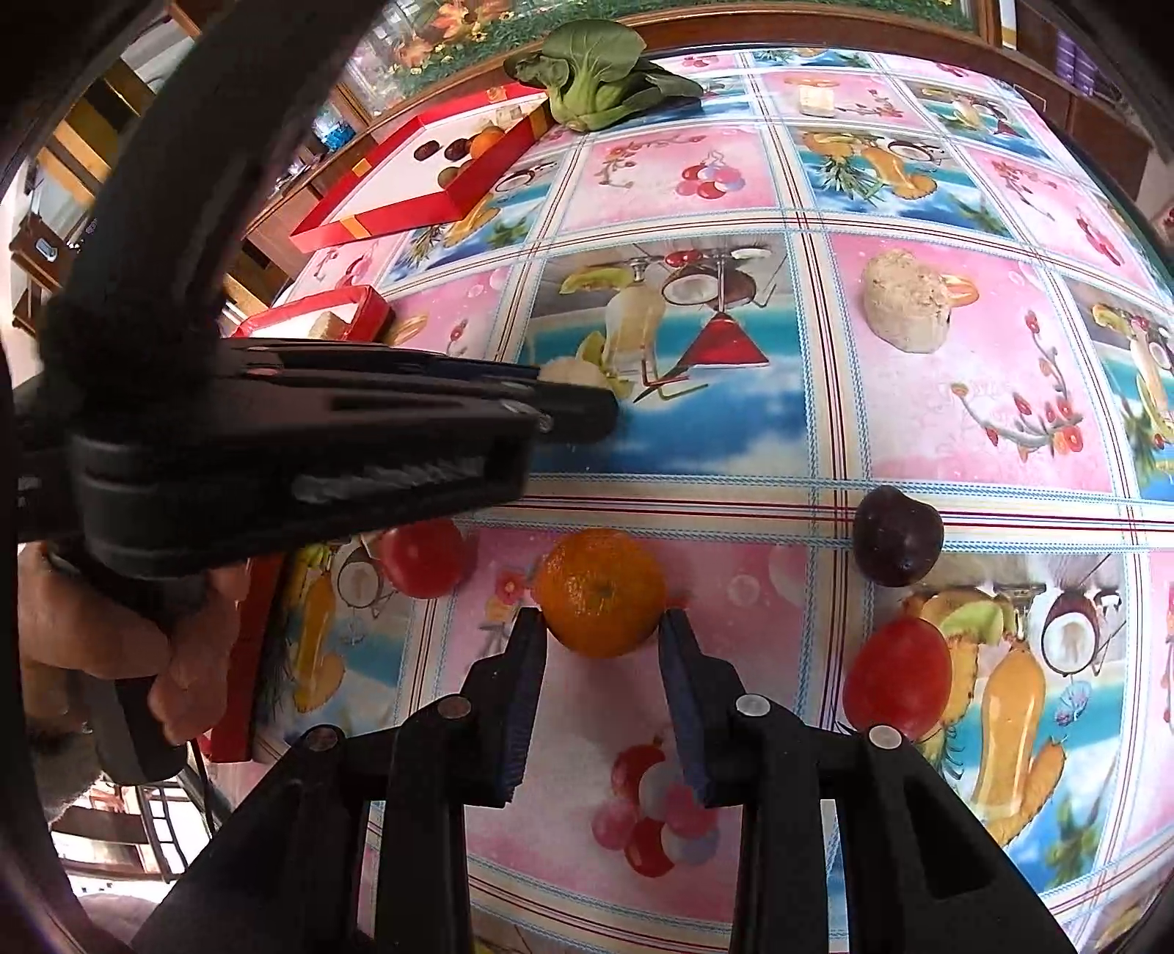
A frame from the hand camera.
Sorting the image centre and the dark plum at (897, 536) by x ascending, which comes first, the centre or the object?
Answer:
The centre.
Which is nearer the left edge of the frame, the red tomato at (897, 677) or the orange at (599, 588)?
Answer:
The orange.
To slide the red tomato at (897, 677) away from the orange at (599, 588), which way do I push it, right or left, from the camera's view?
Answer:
Right.
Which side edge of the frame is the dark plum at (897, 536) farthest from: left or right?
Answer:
Left.
